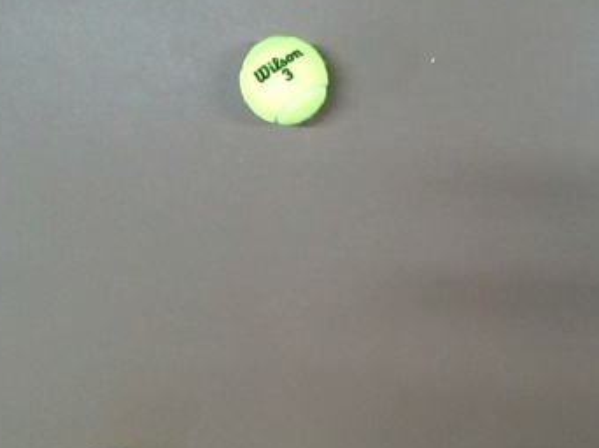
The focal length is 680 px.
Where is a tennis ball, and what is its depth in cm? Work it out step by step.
Pixel: (282, 79)
Edges: (240, 80), (328, 80)
Size in pixels = 328 - 240 = 88 px
True size ~ 6.7 cm
Distance = focal length * true size / size in pixels = 680 * 6.7 / 88 = 51.8 cm
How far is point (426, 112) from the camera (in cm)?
57.6
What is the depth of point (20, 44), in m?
0.56
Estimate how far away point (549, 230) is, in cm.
59.8
